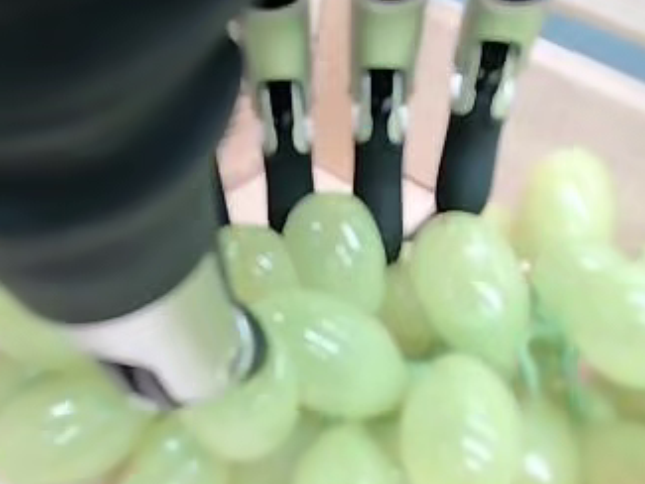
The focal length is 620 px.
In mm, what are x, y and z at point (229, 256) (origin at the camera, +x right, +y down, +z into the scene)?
(-20, 3, 134)

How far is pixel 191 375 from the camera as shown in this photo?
8.9 centimetres

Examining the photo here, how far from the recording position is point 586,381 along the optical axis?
0.135m

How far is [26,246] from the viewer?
0.194ft

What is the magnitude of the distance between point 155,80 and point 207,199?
0.018 m

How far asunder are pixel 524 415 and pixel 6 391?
110 mm

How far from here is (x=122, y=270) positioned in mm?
68

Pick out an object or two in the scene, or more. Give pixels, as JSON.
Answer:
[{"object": "green grapes", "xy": [477, 409]}]

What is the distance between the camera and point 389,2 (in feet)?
0.433

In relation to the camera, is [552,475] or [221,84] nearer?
[221,84]

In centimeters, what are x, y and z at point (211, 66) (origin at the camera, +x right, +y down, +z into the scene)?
(-1.1, -1.7, 6.2)

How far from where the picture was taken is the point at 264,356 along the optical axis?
103mm

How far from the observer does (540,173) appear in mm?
173

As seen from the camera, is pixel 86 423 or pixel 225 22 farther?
pixel 86 423

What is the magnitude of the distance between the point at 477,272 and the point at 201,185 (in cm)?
7.9

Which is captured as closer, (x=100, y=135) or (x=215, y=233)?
(x=100, y=135)

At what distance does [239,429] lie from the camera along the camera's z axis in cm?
10.8
